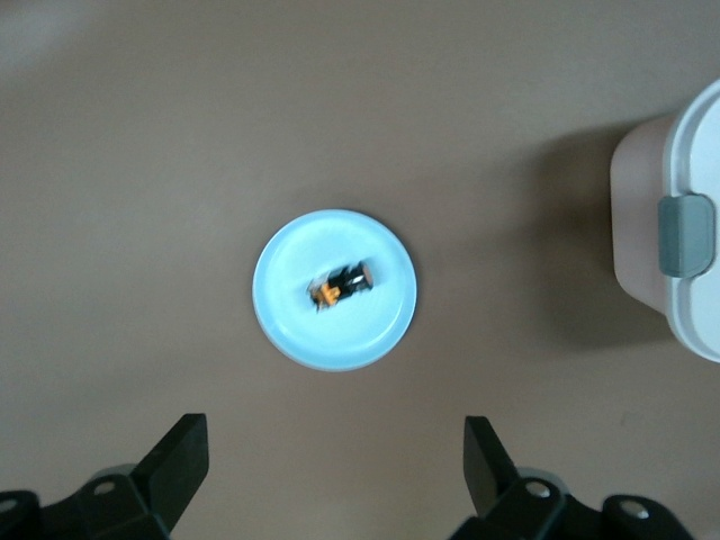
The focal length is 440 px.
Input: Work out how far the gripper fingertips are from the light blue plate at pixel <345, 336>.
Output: 358 mm.
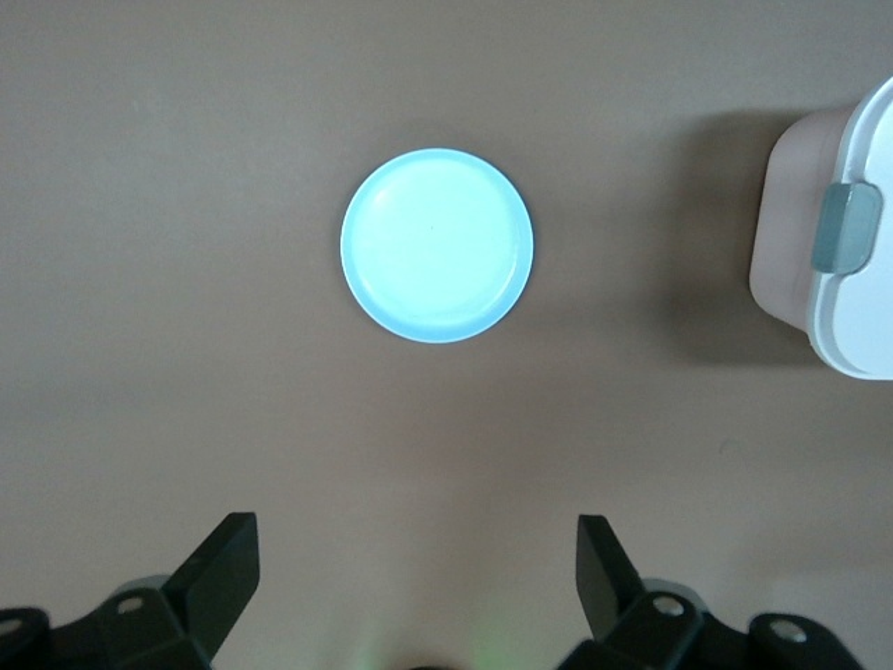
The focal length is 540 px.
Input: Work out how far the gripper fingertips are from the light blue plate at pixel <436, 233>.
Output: 404 mm.
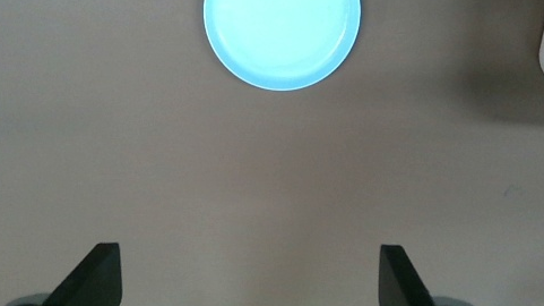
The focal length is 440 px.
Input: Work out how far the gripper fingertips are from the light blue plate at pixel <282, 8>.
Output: 407 mm.
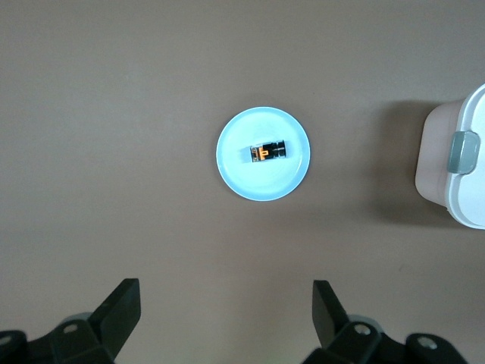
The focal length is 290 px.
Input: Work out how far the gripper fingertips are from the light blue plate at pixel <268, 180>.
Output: 449 mm.
